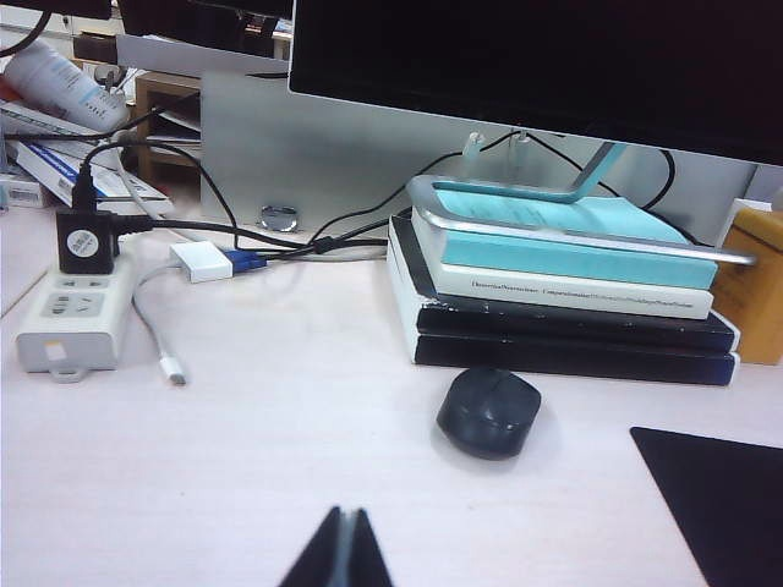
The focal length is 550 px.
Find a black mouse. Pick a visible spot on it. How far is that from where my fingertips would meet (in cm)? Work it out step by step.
Where the fingertips would meet: pixel (347, 517), depth ≈ 9.5 cm
Black mouse: pixel (487, 412), depth ≈ 23.0 cm
Forward = object depth − fingertip depth = 23.0 − 9.5 = 13.5 cm
Right of the fingertips ≈ 4.5 cm
Down from the fingertips ≈ 1.1 cm
Total distance = √(forward² + right² + down²) = √(13.5² + 4.5² + 1.1²) = 14.3 cm
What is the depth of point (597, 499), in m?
0.225
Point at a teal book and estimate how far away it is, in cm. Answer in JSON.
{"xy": [616, 217], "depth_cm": 34.5}
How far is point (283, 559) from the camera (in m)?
0.178
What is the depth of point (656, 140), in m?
0.309
